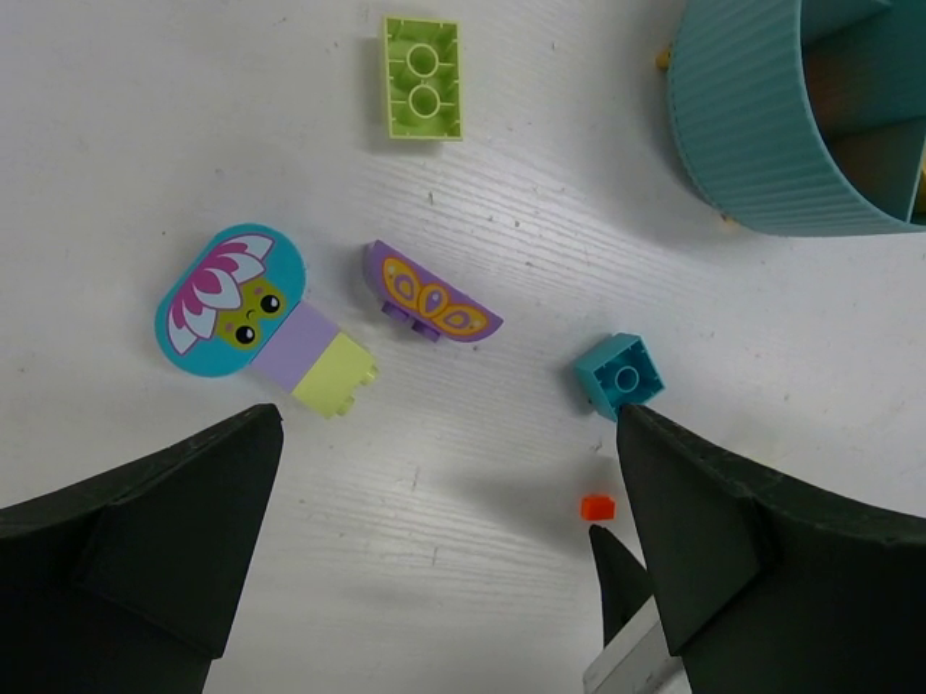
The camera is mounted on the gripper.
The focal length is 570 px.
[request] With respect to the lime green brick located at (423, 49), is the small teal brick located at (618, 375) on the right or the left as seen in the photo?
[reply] right
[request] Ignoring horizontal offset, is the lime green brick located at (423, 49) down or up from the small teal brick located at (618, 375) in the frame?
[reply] up
